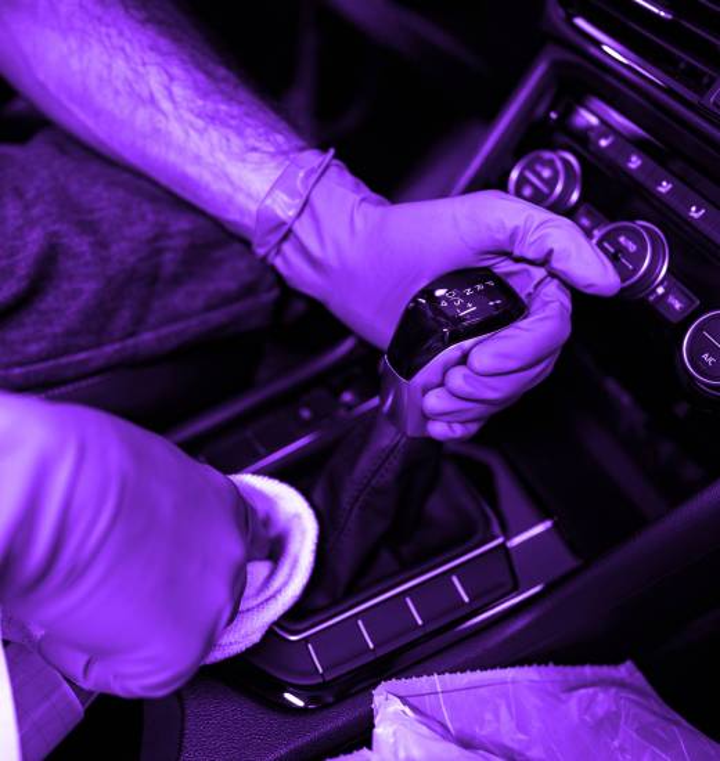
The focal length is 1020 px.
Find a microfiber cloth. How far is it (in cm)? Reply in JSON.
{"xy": [273, 567], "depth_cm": 45.3}
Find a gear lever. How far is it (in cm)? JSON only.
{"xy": [396, 436], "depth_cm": 48.0}
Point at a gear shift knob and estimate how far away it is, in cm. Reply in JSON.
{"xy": [441, 338], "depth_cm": 44.1}
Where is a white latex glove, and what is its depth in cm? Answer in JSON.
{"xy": [434, 245], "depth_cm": 51.1}
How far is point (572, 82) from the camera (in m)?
0.531
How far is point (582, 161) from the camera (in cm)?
52.3
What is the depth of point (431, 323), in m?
0.443
